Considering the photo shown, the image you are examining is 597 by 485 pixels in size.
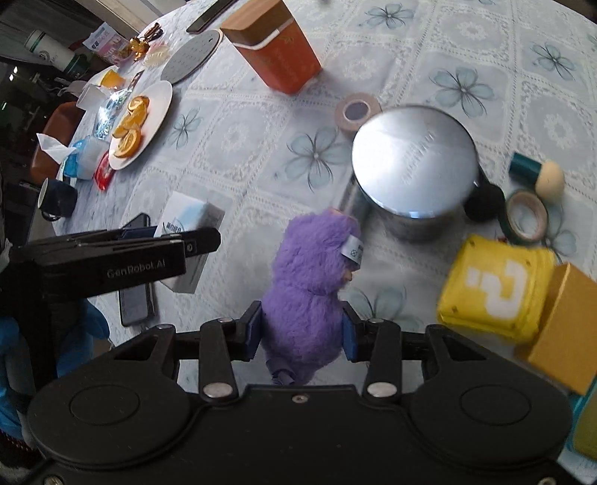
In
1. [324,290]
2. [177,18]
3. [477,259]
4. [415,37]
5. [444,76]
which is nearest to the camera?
[324,290]

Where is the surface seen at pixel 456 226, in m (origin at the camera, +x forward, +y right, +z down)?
(0.229, 0.143, -0.015)

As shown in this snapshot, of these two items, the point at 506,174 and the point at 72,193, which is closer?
the point at 506,174

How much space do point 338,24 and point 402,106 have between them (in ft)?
1.007

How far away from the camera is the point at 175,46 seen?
0.551 m

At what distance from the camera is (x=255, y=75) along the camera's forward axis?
380 mm

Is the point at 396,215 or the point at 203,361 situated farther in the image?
the point at 396,215

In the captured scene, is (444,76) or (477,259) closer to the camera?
(477,259)

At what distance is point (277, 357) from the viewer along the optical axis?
121mm

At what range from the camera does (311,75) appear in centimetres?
32.3

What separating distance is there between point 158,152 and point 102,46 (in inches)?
25.99

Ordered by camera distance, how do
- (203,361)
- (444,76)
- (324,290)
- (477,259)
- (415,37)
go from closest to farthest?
(203,361), (324,290), (477,259), (444,76), (415,37)

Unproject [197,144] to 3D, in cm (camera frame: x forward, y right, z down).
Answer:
(39.1, -16.0, -15.3)

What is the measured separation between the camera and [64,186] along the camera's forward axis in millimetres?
507

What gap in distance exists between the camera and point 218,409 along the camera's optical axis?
51 millimetres

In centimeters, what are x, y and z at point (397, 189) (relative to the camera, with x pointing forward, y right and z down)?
(16.0, 5.9, -3.2)

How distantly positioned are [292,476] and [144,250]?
0.428 ft

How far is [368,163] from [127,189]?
1.560 ft

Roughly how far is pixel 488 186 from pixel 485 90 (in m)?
0.153

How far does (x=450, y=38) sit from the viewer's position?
0.264 m

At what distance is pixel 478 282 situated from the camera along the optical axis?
15.2cm

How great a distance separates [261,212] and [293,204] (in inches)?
1.59

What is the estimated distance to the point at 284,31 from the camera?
9.85 inches
